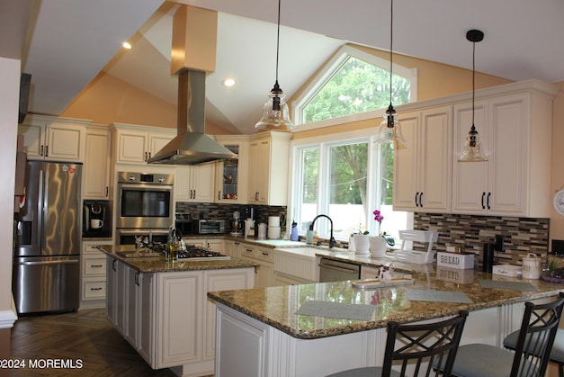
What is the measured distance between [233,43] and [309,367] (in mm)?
4300

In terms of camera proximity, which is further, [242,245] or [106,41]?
[242,245]

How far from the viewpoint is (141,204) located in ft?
20.0

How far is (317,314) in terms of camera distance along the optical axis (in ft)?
6.54

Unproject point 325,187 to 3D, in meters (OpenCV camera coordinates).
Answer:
(0.56, -0.01, 5.81)

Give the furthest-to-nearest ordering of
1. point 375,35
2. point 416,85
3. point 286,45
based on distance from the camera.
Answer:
point 286,45 → point 416,85 → point 375,35

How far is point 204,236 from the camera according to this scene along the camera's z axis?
251 inches

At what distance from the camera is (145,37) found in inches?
208

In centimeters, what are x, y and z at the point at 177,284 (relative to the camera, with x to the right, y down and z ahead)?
(-81, 75, 351)

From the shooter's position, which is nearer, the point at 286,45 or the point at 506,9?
the point at 506,9

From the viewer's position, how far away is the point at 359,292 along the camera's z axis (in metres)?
2.54

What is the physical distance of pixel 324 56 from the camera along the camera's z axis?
225 inches

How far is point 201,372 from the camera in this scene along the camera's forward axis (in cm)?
368

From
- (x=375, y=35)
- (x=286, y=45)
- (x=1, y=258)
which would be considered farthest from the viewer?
(x=286, y=45)

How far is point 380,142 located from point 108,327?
380 centimetres

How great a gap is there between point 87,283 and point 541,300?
16.5ft

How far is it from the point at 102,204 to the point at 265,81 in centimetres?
283

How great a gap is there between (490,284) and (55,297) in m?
4.89

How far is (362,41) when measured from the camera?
3.36 m

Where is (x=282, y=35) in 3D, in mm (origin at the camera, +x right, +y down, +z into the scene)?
(11, -1814, 5347)

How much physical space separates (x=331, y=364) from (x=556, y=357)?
1.29 m

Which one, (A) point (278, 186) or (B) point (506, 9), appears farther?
(A) point (278, 186)

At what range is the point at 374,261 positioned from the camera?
13.3ft
